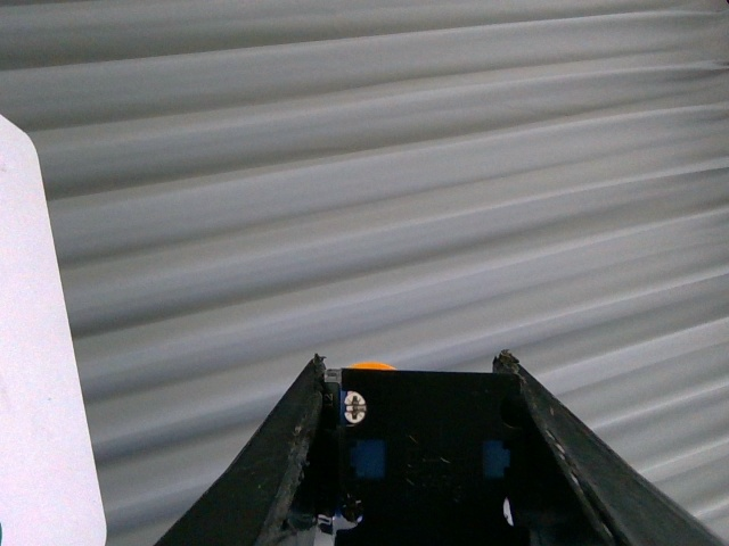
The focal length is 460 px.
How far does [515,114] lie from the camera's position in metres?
1.061

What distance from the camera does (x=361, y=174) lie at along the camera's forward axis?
968 millimetres

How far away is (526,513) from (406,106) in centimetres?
101.6

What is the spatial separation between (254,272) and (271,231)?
0.090 meters

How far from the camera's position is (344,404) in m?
0.080

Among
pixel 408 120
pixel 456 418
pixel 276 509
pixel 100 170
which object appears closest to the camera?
pixel 276 509

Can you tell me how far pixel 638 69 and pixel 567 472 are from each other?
1.374 meters

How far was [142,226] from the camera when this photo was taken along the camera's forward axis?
869mm

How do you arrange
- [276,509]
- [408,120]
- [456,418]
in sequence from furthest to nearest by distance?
1. [408,120]
2. [456,418]
3. [276,509]

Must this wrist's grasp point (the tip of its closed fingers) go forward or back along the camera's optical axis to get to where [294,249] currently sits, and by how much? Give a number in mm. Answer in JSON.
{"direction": "forward", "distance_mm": 830}

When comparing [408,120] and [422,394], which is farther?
[408,120]

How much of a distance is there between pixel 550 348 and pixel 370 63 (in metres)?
0.763

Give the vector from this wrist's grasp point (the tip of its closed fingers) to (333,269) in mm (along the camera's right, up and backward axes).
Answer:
(-73, 44, -845)

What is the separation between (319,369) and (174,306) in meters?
0.864

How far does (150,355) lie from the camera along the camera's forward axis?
2.822ft

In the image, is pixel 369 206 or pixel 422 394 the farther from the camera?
pixel 369 206

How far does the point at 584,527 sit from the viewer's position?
61 millimetres

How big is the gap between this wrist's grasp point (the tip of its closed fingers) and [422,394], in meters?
0.021

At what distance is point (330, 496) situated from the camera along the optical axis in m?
0.080

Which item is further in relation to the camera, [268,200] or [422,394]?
[268,200]

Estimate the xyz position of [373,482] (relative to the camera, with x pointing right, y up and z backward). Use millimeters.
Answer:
(1, -35, -77)

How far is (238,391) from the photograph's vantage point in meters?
0.899

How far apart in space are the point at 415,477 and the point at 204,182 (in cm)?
91.4

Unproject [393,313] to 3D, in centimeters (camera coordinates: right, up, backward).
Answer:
(6.2, -7.1, -97.1)

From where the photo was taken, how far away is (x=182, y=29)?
91.1 centimetres

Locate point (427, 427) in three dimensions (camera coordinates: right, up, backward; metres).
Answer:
(0.011, -0.026, -0.079)

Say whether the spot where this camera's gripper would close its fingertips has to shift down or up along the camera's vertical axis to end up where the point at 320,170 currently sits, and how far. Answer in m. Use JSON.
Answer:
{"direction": "up", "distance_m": 0.250}
